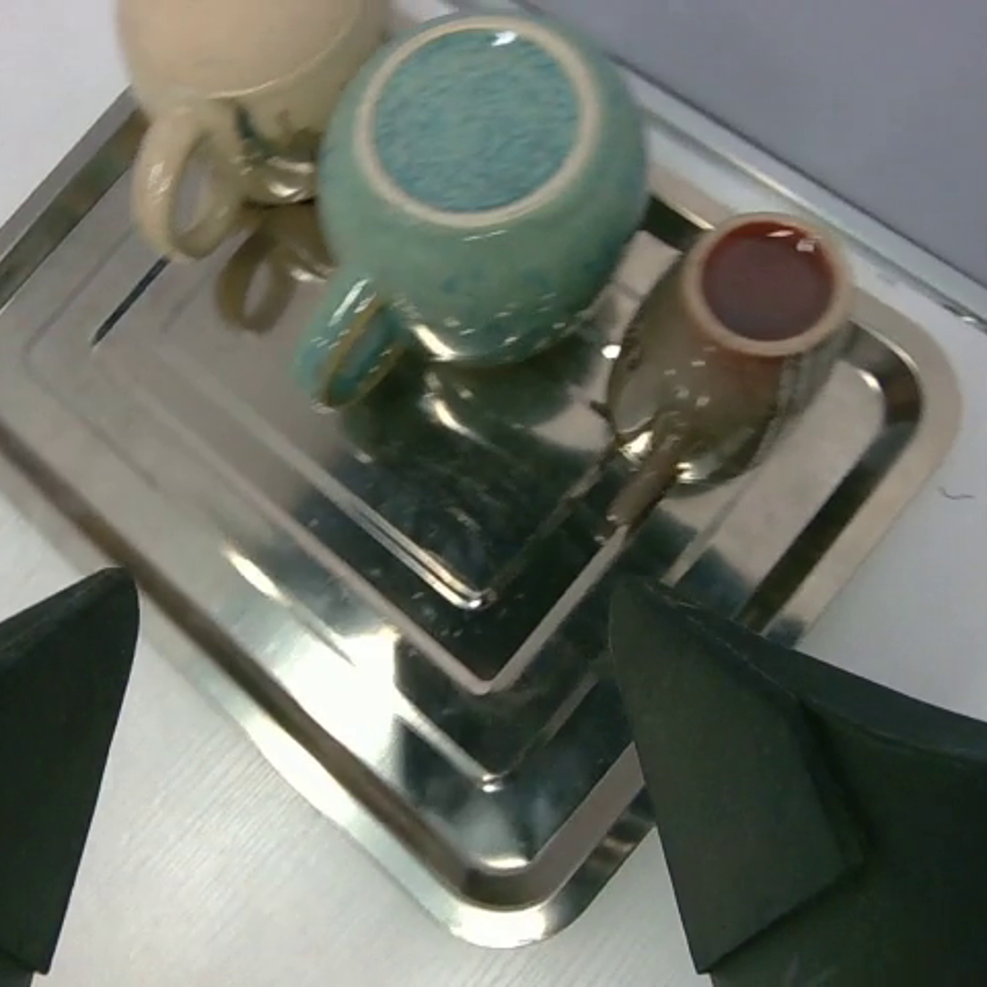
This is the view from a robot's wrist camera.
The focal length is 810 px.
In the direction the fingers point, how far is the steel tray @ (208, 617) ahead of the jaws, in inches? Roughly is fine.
Approx. 3 in.
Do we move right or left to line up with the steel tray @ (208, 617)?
Left!
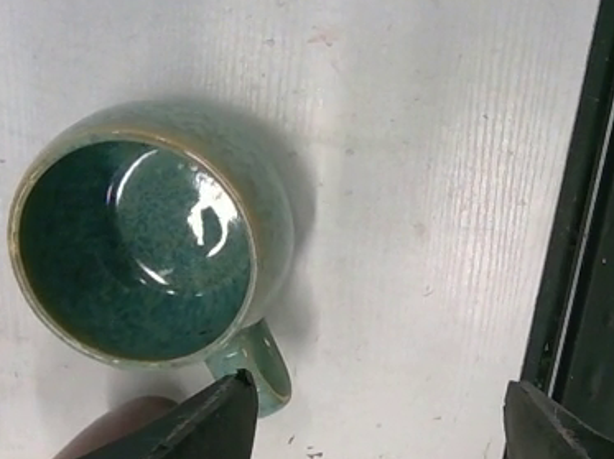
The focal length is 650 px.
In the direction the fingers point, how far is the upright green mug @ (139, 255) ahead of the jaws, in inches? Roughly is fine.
Approx. 5 in.
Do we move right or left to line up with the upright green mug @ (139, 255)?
Left!
